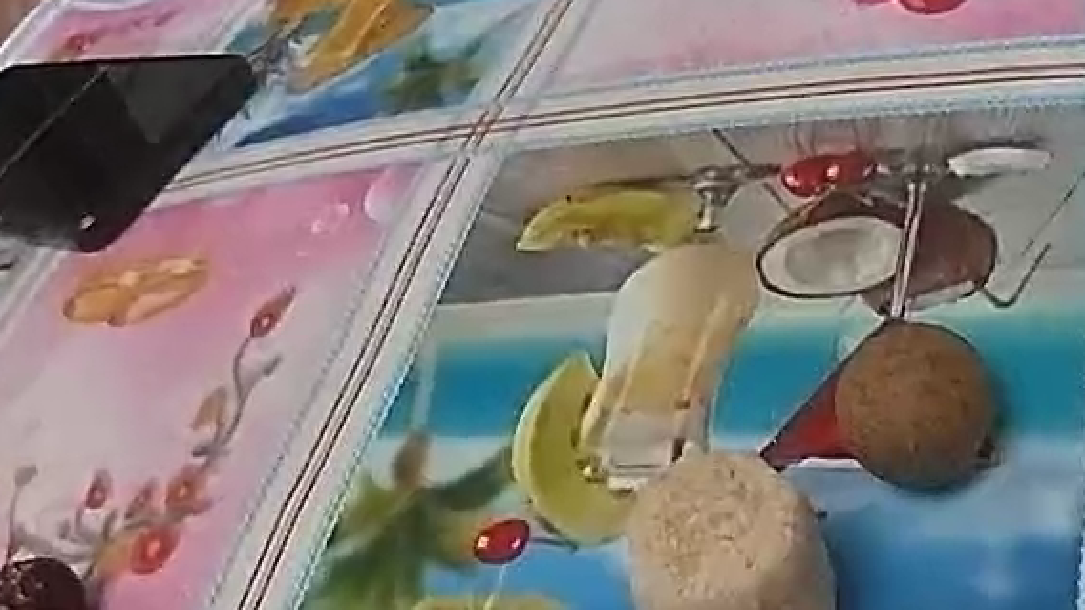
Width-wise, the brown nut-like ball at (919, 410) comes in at 2.1 cm.
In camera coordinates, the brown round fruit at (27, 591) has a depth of 19.1 cm.
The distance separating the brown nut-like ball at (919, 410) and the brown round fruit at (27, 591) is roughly 16.2 cm.
